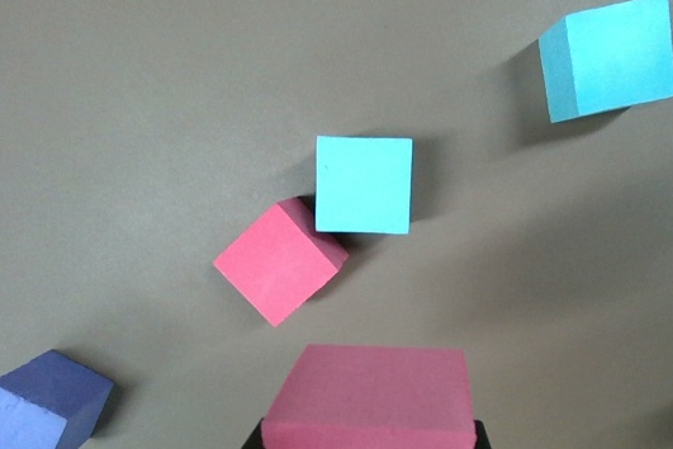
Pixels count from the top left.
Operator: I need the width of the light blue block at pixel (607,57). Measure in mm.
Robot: 80 mm.
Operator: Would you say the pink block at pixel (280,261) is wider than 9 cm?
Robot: No.
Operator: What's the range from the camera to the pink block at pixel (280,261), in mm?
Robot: 319 mm.
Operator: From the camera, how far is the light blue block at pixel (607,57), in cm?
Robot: 29.2 cm.
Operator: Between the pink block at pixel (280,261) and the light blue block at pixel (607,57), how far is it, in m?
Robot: 0.237 m.
